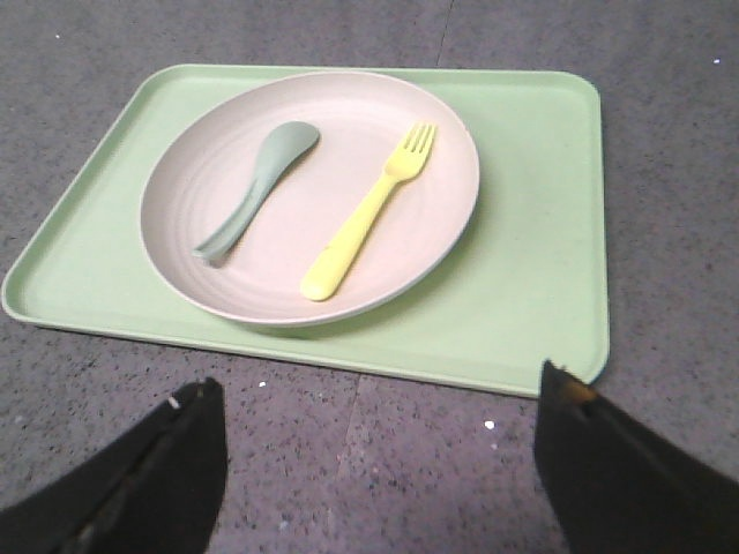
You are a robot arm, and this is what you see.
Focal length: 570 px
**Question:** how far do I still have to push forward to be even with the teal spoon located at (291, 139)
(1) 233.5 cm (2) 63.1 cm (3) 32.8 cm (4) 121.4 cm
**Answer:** (3)

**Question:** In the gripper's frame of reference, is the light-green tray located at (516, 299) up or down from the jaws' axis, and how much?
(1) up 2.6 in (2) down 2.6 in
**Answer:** (2)

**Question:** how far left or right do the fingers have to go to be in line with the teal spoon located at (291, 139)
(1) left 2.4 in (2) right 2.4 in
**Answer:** (1)

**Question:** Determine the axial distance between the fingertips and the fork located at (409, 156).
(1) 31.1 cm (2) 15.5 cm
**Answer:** (1)

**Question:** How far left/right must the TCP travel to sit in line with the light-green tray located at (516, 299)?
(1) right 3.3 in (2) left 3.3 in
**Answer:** (1)

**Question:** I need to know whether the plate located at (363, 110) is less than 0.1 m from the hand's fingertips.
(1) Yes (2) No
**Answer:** (2)

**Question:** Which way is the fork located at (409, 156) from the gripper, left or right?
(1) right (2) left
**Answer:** (1)

